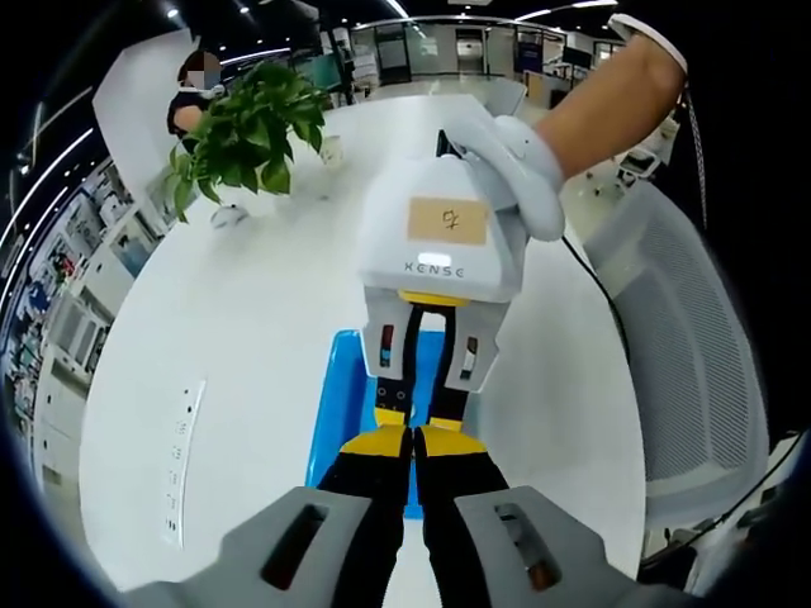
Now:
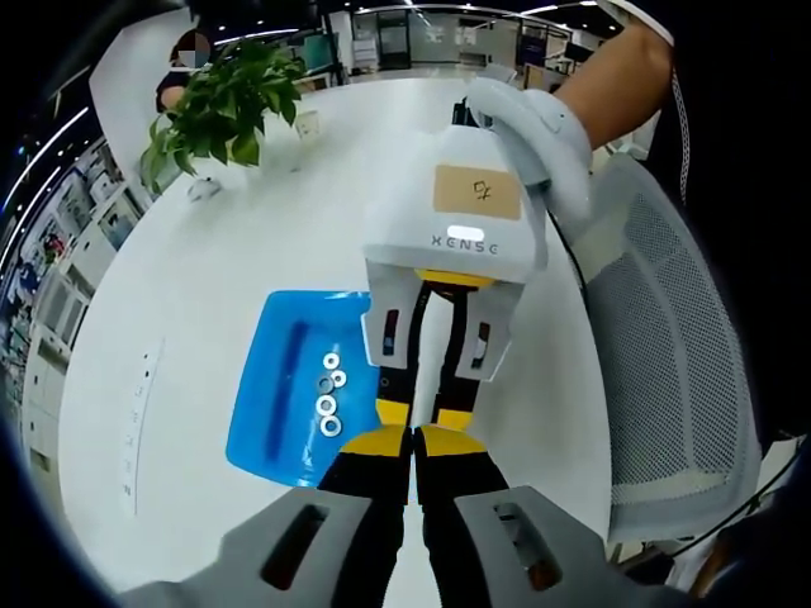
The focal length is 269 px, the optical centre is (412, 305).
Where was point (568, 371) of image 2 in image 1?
[603, 384]
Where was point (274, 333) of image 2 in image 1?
[338, 368]
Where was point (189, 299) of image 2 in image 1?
[229, 331]
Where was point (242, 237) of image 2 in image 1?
[279, 268]
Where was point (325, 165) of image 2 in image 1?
[354, 192]
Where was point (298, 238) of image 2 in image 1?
[341, 270]
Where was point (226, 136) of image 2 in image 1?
[253, 163]
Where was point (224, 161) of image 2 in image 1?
[255, 190]
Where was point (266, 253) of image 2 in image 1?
[310, 285]
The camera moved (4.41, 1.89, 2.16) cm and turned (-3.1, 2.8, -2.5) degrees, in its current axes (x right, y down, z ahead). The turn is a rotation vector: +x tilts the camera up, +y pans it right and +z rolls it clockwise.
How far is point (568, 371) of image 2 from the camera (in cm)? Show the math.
Match in image 1: (603, 384)
Lens distortion: too large to triangulate
Depth ≈ 23.3 cm
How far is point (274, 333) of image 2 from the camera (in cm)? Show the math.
Match in image 1: (338, 368)
Lens distortion: too large to triangulate
Depth ≈ 23.5 cm
